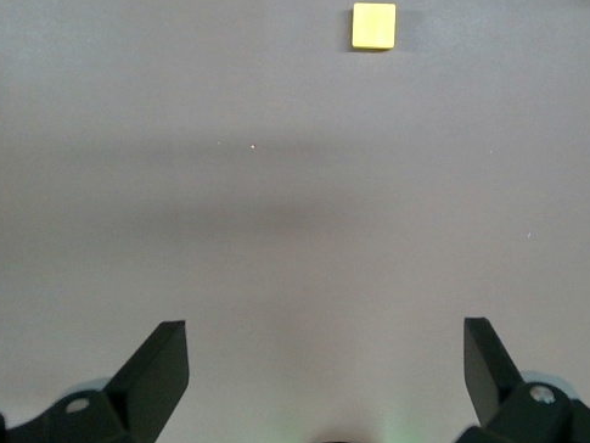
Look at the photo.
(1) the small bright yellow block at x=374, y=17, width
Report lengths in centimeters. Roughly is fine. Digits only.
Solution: 5
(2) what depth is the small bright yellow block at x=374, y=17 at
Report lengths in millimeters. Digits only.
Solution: 546
